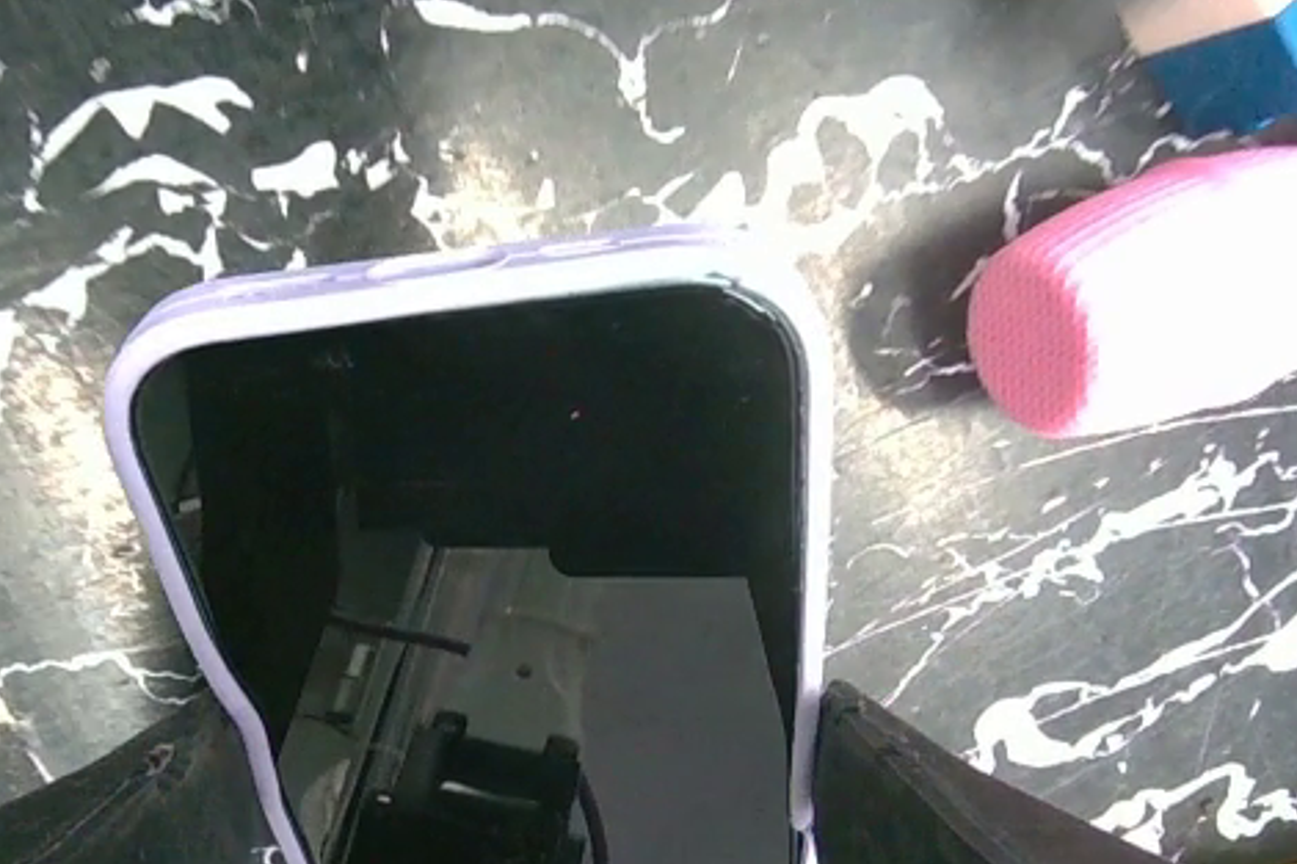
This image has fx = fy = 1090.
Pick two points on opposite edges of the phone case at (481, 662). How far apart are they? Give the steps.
Physical size ≈ 7.4 cm
Edge pixels: (204, 676), (821, 645)
Size in pixels = √((821 − 204)² + (676 − 645)²) = 618 px
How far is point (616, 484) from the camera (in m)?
0.120
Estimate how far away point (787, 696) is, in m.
0.135
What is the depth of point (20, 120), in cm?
17.1
